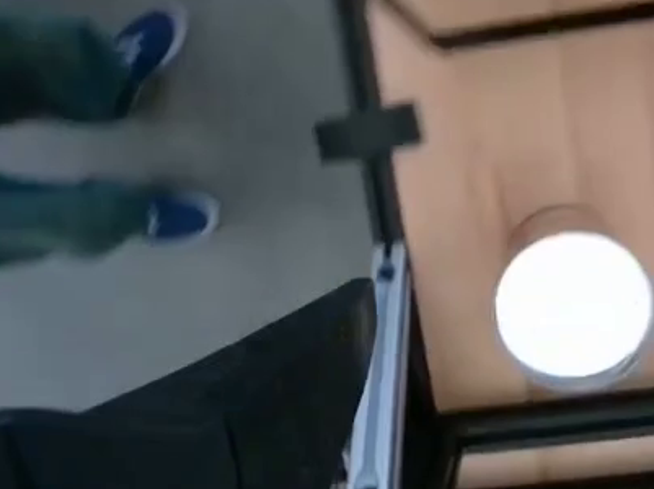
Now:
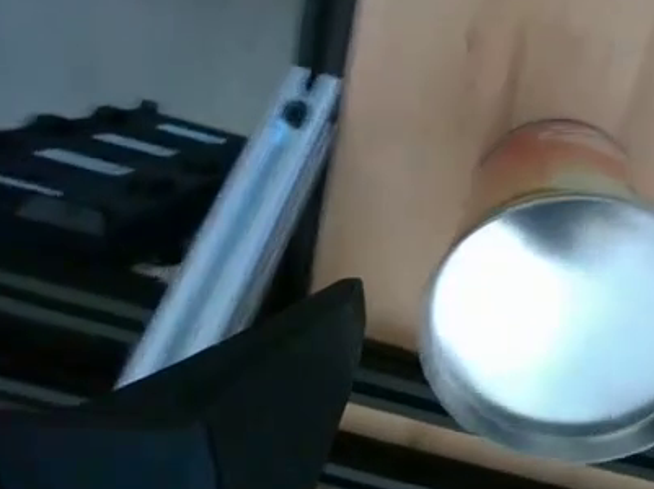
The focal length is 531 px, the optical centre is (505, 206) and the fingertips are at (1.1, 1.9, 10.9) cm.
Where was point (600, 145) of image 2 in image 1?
[570, 215]
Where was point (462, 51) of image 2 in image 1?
[466, 197]
